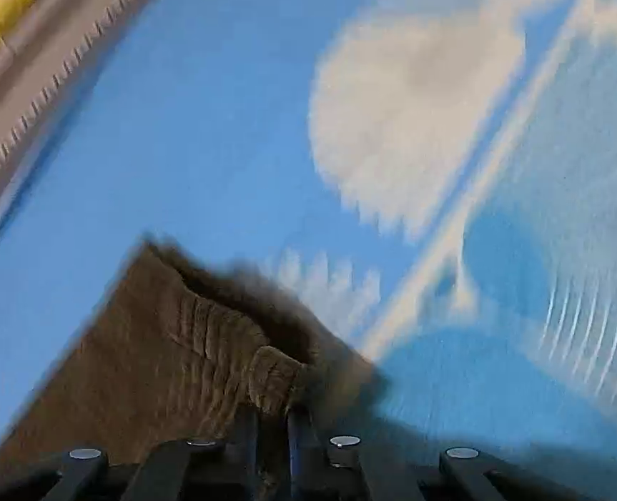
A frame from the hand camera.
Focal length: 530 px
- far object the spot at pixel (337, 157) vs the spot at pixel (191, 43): the spot at pixel (191, 43)
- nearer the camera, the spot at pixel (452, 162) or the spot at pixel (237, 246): the spot at pixel (452, 162)
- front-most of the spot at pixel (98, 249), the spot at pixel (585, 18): the spot at pixel (585, 18)
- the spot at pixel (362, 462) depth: 89 millimetres
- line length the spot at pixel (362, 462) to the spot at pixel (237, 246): 214 millimetres
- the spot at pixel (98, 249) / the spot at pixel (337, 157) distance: 227 millimetres
